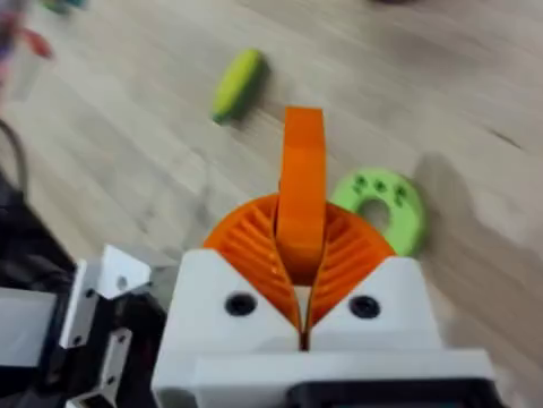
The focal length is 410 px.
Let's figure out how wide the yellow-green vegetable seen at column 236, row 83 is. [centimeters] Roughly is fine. 4 cm
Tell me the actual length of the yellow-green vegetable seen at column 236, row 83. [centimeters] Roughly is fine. 9 cm
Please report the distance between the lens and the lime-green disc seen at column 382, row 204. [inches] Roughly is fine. 15 in
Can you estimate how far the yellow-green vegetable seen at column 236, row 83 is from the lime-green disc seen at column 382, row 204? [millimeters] 210 mm
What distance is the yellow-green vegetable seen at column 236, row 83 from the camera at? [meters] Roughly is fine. 0.46 m
